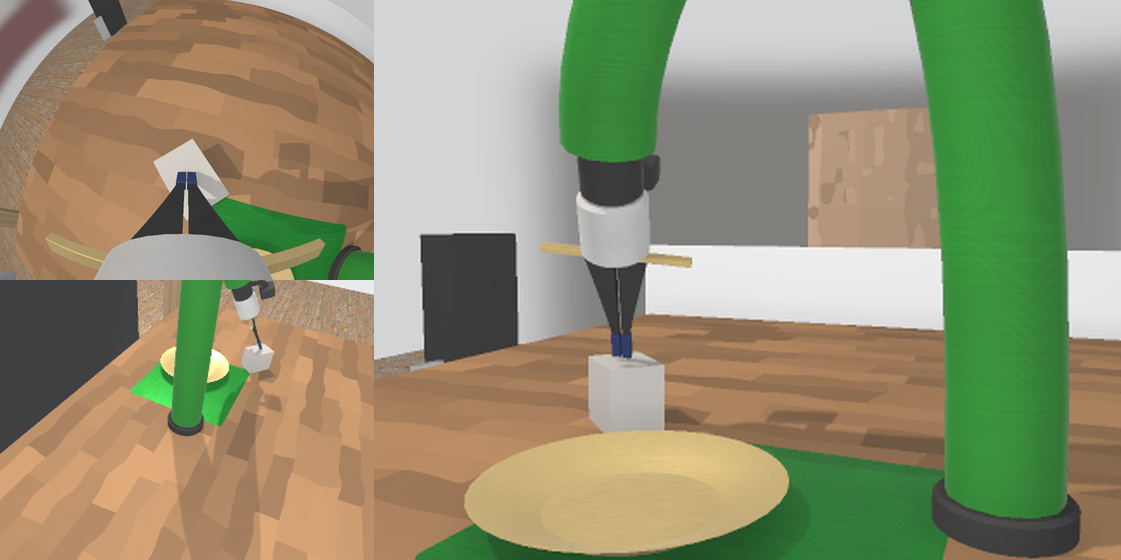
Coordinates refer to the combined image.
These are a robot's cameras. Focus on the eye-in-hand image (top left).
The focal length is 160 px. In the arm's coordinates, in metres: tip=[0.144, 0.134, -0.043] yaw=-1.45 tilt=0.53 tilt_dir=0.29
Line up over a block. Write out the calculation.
Block: pixel (191, 163)
Spot straight below the gripper: (187, 176)
Error right in the picture ≈ 0.005 m
Error up in the picture ≈ 0.014 m
Picture right, in the arm's axes = (cos(yaw), sin(yaw)) = (cos(-1.45), sin(-1.45)) = (0.121, -0.993)
Picture up, in the arm's axes = (-sin(yaw), cos(yaw)) = (0.993, 0.121)
Move = error right · picture right + error up · picture up = 0.005 · (0.121, -0.993) + 0.014 · (0.993, 0.121) = (0.015, -0.003) m
Goal = tip + move = (0.144, 0.134) + (0.015, -0.003) = (0.159, 0.131) m
Length of the move = √(0.015² + (-0.003)²) = 0.015 m
Lined up before the move (within 0.02 m)? 0.015 < 0.02, so yes
